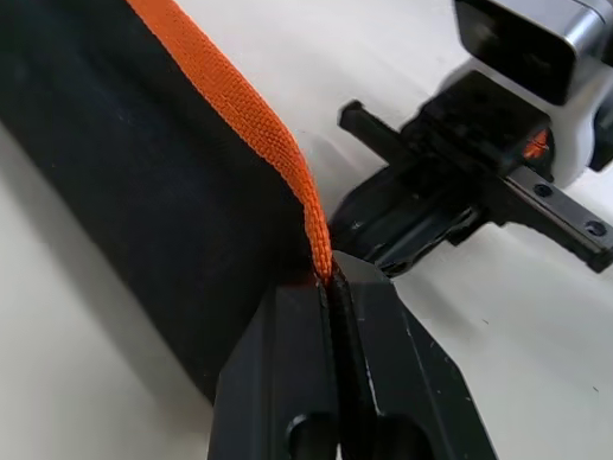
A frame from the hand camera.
- Let me know the depth of the surface at <202, 213>. A rough figure will do.
- 11 cm
- Do you think the surface at <45, 29> or the surface at <455, 310> is closer to the camera?
- The surface at <45, 29>
- Tell me how far into the scene the surface at <153, 165> sits, measured from the camera. A rough figure will do.
- 12 cm
- What's the z-distance of the surface at <400, 247> from the camera? A rough figure will do.
- 16 cm
